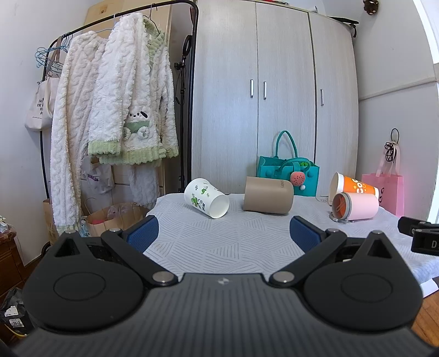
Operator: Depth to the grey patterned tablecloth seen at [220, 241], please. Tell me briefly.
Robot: Maybe 313 millimetres.
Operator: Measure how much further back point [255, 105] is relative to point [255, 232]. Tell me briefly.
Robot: 695 millimetres.
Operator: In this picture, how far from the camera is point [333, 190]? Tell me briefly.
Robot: About 502 millimetres from the camera.
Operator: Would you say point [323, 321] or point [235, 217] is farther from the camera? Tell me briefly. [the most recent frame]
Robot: Looks like point [235, 217].
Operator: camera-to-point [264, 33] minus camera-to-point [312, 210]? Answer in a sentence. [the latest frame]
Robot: Point [264, 33] sits 522 millimetres further back.
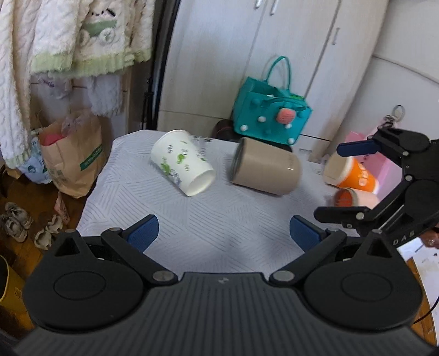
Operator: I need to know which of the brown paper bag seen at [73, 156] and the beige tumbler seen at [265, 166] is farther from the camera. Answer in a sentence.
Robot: The brown paper bag is deeper.
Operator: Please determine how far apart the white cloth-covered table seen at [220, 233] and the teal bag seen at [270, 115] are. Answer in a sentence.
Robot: I'd say 621 millimetres.
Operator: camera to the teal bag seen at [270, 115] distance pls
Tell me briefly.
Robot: 769 millimetres.
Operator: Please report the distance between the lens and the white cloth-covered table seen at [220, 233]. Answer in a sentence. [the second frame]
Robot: It's 258 millimetres away.
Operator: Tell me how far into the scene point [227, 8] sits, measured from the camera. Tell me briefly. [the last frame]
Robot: Around 636 millimetres.
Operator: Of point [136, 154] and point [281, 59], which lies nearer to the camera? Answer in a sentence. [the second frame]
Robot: It looks like point [136, 154] is nearer.
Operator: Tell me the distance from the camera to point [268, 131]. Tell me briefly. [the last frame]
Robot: About 826 millimetres.
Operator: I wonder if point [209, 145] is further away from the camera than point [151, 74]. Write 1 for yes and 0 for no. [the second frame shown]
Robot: 0
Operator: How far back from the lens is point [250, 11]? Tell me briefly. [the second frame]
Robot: Close to 652 millimetres.
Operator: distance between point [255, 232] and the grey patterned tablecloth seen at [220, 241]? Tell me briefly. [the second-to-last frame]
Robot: approx 71 millimetres
